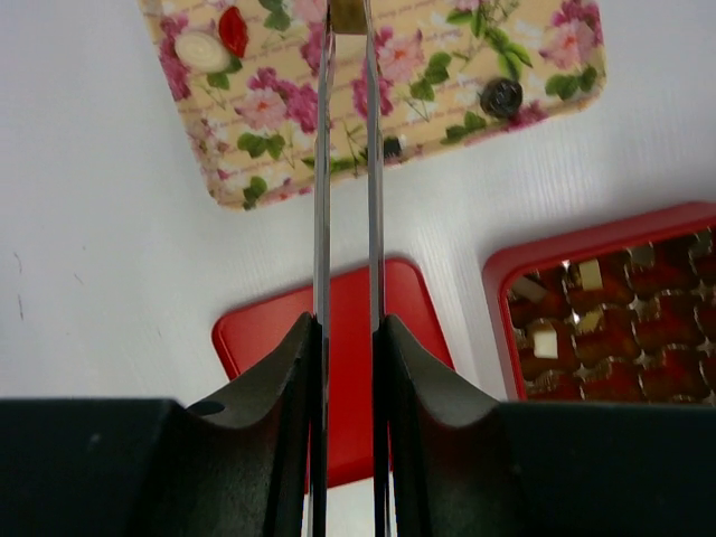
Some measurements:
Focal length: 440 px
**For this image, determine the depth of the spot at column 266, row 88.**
~322 millimetres

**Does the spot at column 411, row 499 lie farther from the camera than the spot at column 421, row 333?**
no

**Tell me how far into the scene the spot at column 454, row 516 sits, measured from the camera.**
~57 millimetres

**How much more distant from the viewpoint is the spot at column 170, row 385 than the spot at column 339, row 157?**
~63 millimetres

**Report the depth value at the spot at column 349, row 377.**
~381 millimetres

